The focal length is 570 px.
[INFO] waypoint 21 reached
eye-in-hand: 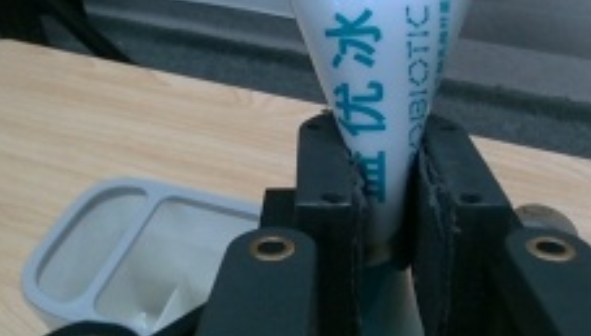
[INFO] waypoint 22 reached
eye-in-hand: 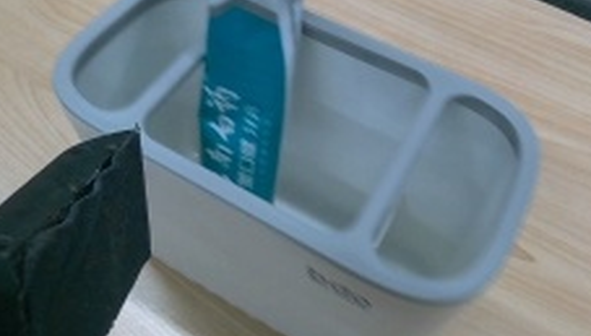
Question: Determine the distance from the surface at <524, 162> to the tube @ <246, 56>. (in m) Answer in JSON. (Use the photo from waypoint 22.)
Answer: {"result_m": 0.093}

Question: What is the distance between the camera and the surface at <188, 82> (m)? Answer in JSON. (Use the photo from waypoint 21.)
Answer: {"result_m": 0.526}

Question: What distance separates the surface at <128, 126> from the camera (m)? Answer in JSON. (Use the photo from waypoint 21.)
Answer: {"result_m": 0.485}

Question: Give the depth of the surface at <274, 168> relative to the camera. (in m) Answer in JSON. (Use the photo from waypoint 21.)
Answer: {"result_m": 0.447}

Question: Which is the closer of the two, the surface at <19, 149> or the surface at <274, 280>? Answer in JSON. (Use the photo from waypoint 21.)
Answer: {"result": "surface at <274, 280>"}

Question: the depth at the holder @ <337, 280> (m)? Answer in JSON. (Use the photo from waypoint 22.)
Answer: {"result_m": 0.162}

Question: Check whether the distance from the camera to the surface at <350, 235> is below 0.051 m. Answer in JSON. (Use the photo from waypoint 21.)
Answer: {"result": false}

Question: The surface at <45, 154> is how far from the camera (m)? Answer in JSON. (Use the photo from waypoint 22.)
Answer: {"result_m": 0.294}

